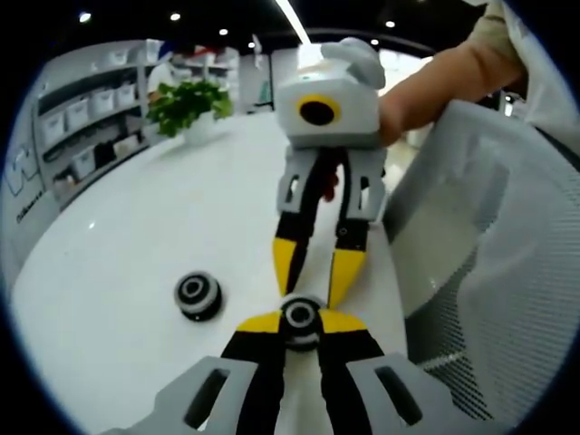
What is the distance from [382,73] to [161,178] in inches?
20.25

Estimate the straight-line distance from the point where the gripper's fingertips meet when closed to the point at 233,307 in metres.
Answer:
0.065

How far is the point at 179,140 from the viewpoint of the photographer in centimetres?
86.4

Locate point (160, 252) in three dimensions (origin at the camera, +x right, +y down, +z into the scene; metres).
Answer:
(-0.169, 0.037, 0.195)

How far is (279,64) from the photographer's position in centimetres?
349.6

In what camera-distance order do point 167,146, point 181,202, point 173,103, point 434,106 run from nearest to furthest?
1. point 434,106
2. point 181,202
3. point 173,103
4. point 167,146

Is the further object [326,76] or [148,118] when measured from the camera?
[148,118]

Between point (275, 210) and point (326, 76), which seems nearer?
point (326, 76)

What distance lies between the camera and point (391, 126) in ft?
0.514

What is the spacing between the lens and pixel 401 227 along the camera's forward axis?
0.232 meters

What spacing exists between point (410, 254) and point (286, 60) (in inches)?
190.01

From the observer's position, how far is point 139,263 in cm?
17.9

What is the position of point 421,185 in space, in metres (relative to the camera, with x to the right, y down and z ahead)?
(0.155, -0.046, 0.199)

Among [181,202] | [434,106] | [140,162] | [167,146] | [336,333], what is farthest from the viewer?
[167,146]

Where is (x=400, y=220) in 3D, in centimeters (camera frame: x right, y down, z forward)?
(13.9, -0.2, 23.2)

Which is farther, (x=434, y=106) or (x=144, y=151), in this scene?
(x=144, y=151)

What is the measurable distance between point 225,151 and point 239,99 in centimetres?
436.8

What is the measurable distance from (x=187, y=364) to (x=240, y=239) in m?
0.146

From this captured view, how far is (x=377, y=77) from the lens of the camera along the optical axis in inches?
3.73

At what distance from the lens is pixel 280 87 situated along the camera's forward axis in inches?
3.93

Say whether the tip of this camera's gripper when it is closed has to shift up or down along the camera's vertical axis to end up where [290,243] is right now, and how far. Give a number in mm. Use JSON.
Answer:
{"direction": "up", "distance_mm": 43}

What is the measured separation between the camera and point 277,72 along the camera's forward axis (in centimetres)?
360.3

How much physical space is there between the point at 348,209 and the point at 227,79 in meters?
4.384

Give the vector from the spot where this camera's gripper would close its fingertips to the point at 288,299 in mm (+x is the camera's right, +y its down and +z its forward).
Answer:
(-9, -2, 18)

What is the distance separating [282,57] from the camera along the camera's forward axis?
3392 millimetres

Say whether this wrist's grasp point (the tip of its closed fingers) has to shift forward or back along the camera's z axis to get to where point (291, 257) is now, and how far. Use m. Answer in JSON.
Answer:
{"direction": "forward", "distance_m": 0.026}

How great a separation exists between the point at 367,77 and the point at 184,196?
0.332 meters
